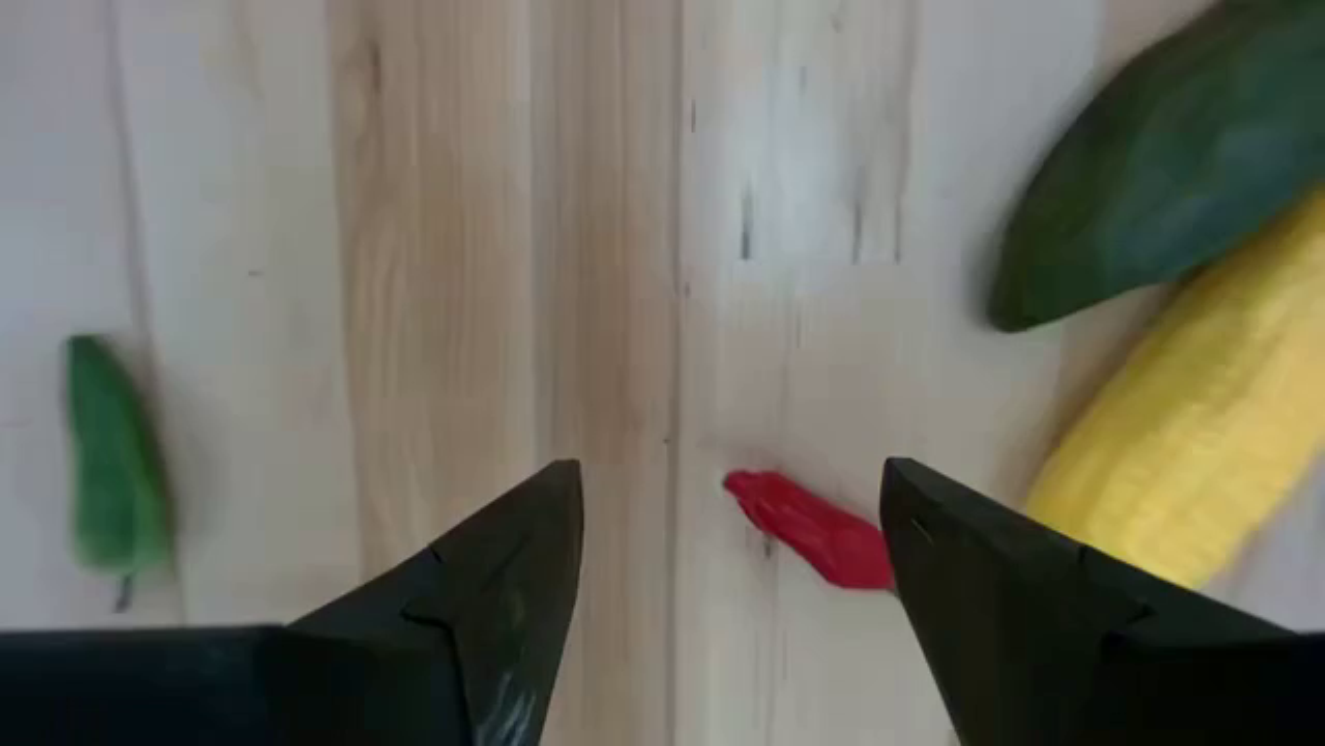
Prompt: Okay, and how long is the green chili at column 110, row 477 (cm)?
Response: 6.1 centimetres

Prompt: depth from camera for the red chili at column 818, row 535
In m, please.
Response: 0.158 metres

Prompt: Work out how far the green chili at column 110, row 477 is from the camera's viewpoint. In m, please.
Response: 0.148 metres

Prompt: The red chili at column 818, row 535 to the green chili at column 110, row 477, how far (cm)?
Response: 16.1 centimetres

